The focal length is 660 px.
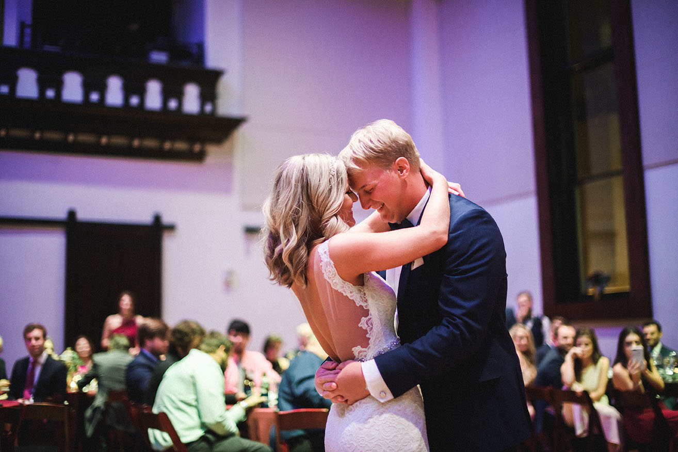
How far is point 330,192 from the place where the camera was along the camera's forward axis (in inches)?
80.2

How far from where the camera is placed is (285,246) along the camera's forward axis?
200 cm

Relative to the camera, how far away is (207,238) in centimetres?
962

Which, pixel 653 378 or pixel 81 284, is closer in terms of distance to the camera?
pixel 653 378

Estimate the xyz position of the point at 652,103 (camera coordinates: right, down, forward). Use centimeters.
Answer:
(349, -136, 738)

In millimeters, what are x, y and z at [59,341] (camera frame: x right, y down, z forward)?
(-3659, 1514, 8680)

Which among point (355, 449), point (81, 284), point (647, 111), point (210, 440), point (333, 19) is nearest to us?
point (355, 449)

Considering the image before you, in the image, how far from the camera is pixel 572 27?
360 inches

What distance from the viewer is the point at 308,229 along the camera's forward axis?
2.03 metres

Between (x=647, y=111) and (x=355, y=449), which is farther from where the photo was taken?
(x=647, y=111)

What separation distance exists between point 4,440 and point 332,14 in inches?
333

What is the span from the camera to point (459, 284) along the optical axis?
6.16ft

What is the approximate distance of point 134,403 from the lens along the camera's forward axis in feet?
15.4

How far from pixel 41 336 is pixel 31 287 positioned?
8.23 feet

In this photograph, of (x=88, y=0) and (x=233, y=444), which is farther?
(x=88, y=0)

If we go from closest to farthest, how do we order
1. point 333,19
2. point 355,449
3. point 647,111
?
point 355,449 → point 647,111 → point 333,19

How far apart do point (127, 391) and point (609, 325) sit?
5463 millimetres

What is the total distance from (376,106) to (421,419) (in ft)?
30.8

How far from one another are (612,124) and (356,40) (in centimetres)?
431

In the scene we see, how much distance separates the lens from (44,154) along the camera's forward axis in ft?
29.1

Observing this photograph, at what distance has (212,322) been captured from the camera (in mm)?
9414

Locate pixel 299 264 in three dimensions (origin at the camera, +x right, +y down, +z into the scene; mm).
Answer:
(-118, 115, 1988)

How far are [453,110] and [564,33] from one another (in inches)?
87.1
